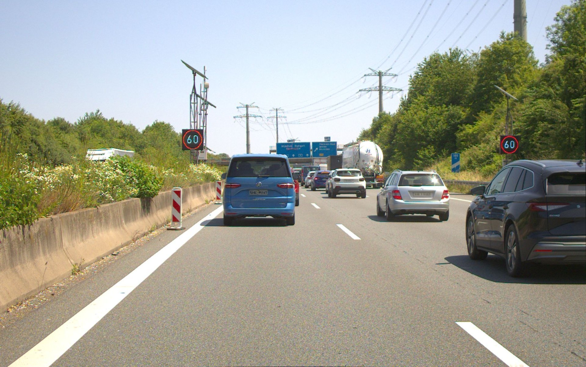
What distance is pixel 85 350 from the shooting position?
8519 millimetres

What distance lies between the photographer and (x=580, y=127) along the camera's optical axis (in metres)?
59.5

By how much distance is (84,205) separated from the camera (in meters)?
16.4

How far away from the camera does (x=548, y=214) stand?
43.9 ft

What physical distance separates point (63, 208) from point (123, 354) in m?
6.10

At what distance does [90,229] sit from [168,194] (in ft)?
37.6

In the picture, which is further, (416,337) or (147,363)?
(416,337)

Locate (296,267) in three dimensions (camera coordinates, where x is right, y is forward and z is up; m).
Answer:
(0.08, 15.73, -1.30)

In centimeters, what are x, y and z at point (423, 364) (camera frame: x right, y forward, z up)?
(102, 808, -141)

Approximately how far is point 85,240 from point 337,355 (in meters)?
7.99

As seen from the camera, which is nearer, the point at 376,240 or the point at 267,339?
the point at 267,339

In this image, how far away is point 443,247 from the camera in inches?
777

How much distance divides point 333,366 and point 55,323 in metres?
3.26

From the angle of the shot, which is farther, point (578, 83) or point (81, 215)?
point (578, 83)

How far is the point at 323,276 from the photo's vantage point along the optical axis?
1446 cm

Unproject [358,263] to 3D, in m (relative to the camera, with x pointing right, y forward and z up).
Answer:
(1.05, 16.31, -1.30)

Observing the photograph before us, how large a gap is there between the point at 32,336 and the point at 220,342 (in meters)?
1.68

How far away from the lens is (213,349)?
341 inches

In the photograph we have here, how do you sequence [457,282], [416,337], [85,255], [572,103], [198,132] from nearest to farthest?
[416,337] < [457,282] < [85,255] < [198,132] < [572,103]

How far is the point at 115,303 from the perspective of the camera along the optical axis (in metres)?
11.4

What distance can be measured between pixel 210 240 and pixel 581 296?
33.3 feet

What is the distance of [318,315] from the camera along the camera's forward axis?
10.7m

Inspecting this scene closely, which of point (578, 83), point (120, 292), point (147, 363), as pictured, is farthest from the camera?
point (578, 83)
